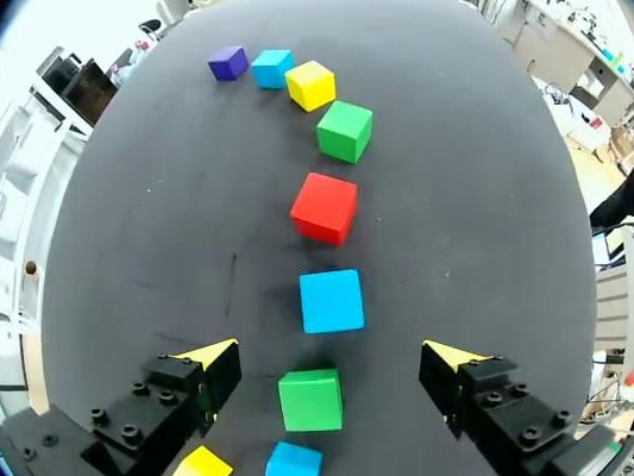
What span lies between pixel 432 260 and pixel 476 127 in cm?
14.0

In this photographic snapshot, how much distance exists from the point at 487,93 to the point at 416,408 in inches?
12.07

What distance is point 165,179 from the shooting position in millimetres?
199

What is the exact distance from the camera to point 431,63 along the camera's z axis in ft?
0.699

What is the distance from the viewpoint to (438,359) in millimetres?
84

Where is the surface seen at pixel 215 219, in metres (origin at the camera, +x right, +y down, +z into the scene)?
(-0.076, -0.015, 0.178)

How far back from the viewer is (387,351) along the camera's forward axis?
0.139 metres

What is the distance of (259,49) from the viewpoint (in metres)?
0.249

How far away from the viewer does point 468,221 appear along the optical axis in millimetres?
157

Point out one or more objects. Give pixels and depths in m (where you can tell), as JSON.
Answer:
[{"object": "blue cube", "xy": [272, 68], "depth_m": 0.191}, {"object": "purple cube", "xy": [228, 62], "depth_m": 0.206}, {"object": "red cube", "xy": [326, 208], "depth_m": 0.139}, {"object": "yellow cube", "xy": [201, 473]}, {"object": "green cube", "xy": [312, 399], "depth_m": 0.110}]

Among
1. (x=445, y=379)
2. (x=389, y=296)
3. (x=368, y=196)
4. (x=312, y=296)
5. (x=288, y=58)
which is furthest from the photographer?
(x=288, y=58)

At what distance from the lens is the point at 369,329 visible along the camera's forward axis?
14.4 centimetres

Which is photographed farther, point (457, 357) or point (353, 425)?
point (353, 425)

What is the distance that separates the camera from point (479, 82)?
0.200 meters

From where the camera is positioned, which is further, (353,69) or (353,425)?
(353,69)

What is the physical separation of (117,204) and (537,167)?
423 millimetres

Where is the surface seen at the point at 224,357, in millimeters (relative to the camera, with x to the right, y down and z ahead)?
(-38, 48, 88)

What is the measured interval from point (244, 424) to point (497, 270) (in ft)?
0.685
